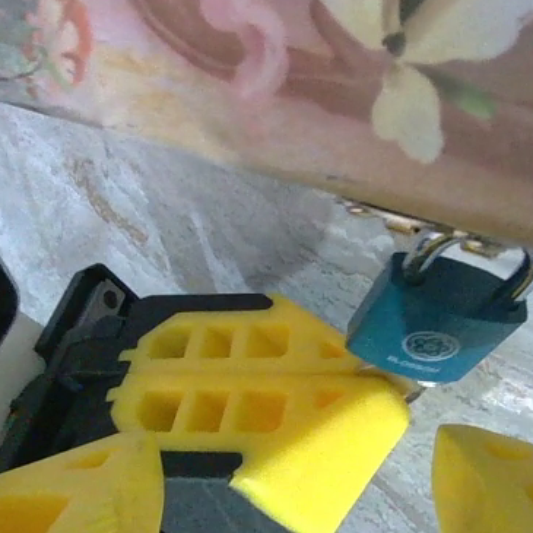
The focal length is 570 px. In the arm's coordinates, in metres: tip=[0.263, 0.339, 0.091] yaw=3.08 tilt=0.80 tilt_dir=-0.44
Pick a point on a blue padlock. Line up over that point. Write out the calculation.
Blue padlock: pixel (432, 314)
Spot straight below the gripper: (492, 341)
Offset right in the image ≈ 0.012 m (measured in the arm's xy plane; from this camera angle, the point appears left of the landing spot)
Offset up in the image ≈ 0.022 m
Image right, in the arm's axes = (cos(yaw), sin(yaw)) = (cos(3.08), sin(3.08)) = (-0.998, 0.062)
Image up, in the arm's axes = (-sin(yaw), cos(yaw)) = (-0.062, -0.998)
Move = offset right · image right + offset up · image up = 0.012 · (-0.998, 0.062) + 0.022 · (-0.062, -0.998) = (-0.013, -0.021) m
New position = tip + move = (0.263, 0.339) + (-0.013, -0.021) = (0.250, 0.318) m
Distance to move = √((-0.013)² + (-0.021)²) = 0.025 m
Lined up before moving (within 0.02 m)? 0.025 ≥ 0.02, so no
